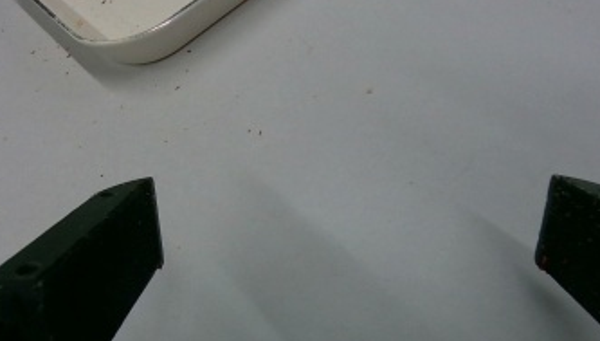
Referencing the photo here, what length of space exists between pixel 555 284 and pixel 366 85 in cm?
8.6

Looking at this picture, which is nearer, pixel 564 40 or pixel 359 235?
pixel 359 235

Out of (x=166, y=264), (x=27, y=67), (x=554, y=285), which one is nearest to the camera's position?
(x=554, y=285)

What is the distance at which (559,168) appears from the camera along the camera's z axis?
115 mm

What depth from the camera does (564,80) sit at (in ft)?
0.430

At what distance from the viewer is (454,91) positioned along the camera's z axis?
5.38 inches

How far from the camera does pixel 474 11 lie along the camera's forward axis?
15.5cm

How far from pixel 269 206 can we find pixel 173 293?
38 millimetres

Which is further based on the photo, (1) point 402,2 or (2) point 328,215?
(1) point 402,2

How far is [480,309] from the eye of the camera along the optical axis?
0.328ft

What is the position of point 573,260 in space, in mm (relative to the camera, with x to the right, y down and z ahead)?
(54, 18, 76)

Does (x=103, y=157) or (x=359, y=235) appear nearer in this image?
(x=359, y=235)

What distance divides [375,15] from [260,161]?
0.270ft

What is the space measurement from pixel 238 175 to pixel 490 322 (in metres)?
0.086

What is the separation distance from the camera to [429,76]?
142 mm

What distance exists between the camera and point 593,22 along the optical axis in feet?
0.466

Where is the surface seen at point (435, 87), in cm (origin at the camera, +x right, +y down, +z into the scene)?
(4.9, -3.0, 13.9)

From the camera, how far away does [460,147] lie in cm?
12.5

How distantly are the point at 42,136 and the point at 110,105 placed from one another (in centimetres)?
2.9

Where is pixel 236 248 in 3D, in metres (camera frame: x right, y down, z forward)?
(-0.019, 0.024, 0.121)

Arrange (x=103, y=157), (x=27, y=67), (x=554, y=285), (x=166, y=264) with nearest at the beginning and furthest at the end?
(x=554, y=285)
(x=166, y=264)
(x=103, y=157)
(x=27, y=67)

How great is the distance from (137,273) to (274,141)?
0.227ft

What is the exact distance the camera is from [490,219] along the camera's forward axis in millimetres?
112
